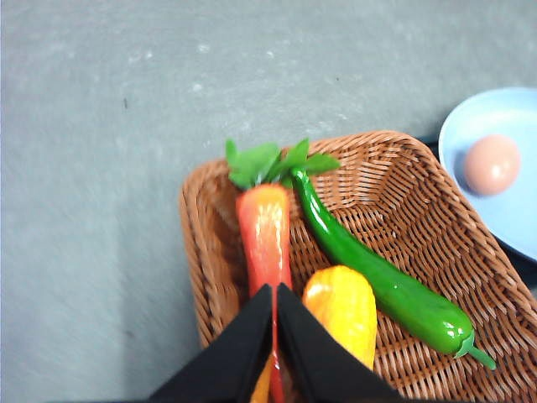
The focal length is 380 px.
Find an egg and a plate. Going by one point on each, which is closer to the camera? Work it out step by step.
Egg: pixel (492, 159), depth ≈ 32.7 cm
Plate: pixel (504, 111), depth ≈ 40.3 cm
Compare the depths: 32.7 < 40.3
Answer: egg
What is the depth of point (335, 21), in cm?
51.9
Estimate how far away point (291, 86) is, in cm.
44.0
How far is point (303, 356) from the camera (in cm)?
8.1
